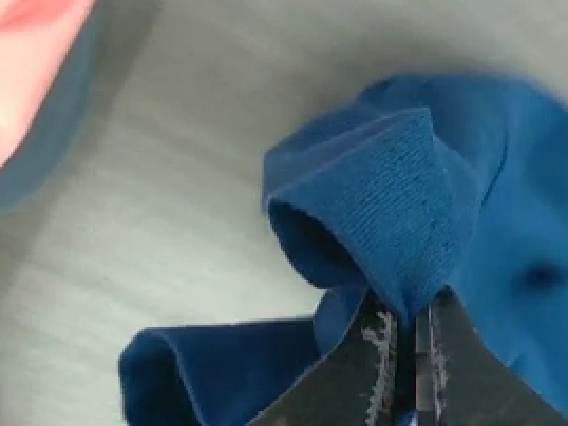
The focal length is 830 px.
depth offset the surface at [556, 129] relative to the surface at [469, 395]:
28.5 cm.
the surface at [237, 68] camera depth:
35.3 cm.
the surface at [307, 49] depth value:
35.8 cm.
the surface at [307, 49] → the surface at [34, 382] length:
17.4 cm.
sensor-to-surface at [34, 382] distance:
35.1 cm.
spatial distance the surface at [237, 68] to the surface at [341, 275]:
21.4 cm.
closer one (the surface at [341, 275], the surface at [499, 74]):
The surface at [341, 275].
